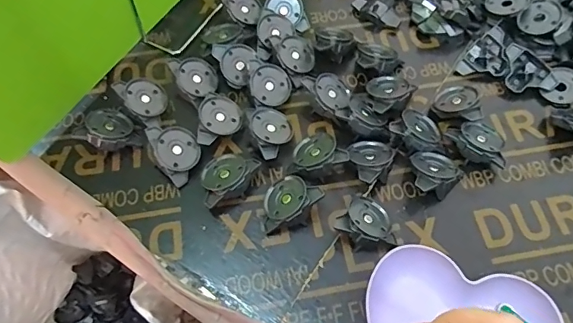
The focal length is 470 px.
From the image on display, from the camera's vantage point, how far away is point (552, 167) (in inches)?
17.63

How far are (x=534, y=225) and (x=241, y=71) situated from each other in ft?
1.04

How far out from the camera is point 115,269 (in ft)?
2.81

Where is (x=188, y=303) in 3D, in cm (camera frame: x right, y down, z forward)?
(-8.1, 11.8, 38.9)

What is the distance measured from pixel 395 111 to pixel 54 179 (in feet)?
1.44

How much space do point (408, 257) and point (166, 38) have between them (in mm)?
354

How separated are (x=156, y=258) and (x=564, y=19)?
0.47m

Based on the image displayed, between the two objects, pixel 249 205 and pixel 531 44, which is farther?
pixel 531 44

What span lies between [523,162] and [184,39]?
1.225 ft

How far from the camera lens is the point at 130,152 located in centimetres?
45.4

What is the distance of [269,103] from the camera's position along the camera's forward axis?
0.47 meters

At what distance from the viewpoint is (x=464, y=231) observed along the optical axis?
1.372 ft

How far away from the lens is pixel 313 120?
47.4 centimetres

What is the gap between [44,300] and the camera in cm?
74.2

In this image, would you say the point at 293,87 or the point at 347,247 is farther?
the point at 293,87

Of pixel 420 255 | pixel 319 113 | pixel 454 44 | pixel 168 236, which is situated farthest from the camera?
pixel 454 44

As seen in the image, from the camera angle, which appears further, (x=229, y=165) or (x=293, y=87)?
(x=293, y=87)

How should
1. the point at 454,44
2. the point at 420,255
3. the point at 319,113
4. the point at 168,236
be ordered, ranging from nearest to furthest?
the point at 420,255
the point at 168,236
the point at 319,113
the point at 454,44

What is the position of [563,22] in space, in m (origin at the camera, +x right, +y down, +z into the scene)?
(0.287, -0.144, 0.484)

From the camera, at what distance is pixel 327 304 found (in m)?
0.39

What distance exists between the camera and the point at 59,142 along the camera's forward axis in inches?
18.30

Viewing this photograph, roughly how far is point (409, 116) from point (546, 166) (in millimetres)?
139

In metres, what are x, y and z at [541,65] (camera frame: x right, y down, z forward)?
(0.264, -0.100, 0.484)
